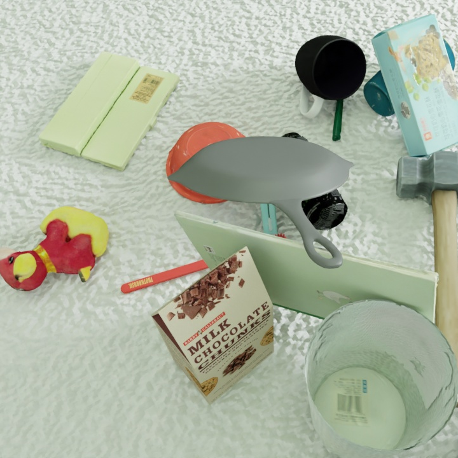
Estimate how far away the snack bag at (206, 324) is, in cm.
58.4
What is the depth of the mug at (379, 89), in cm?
84.1
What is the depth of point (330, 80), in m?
0.796
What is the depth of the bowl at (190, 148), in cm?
79.0
